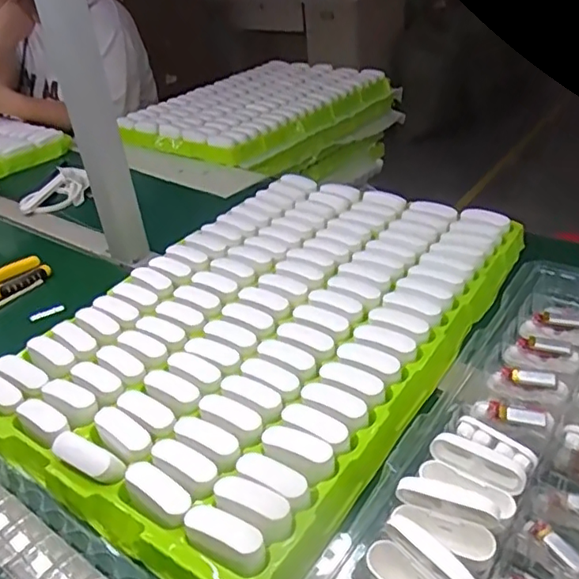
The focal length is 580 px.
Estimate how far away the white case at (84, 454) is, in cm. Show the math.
Edge pixels: (54, 440), (123, 477)
True size ≈ 6.5 cm
Size in the image = √((123 - 54)² + (477 - 440)²) = 78 px
Depth = focal length · true size / size in the image = 580 · 6.5 / 78 = 48.3 cm
